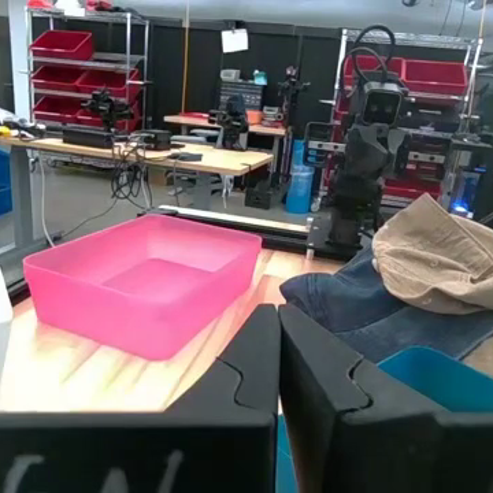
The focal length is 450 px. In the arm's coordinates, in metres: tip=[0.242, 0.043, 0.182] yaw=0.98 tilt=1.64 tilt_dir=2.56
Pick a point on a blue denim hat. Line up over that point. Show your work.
Blue denim hat: at (370, 307)
Going straight down, the gripper lands: below the picture
Offset right in the picture ≈ 0.139 m
Offset up in the picture ≈ 0.322 m
Picture right, in the arm's axes = (cos(yaw), sin(yaw)) = (cos(0.98), sin(0.98)) = (0.557, 0.830)
Picture up, in the arm's axes = (-sin(yaw), cos(yaw)) = (-0.830, 0.557)
Move = offset right * picture right + offset up * picture up = 0.139 * (0.557, 0.830) + 0.322 * (-0.830, 0.557) = (-0.190, 0.295) m
Target = tip + move = (0.242, 0.043) + (-0.190, 0.295) = (0.052, 0.338) m
Length of the move = sqrt((-0.190)^2 + 0.295^2) = 0.351 m
Lined up to begin with (within 0.02 m)? 0.351 >= 0.02, so no
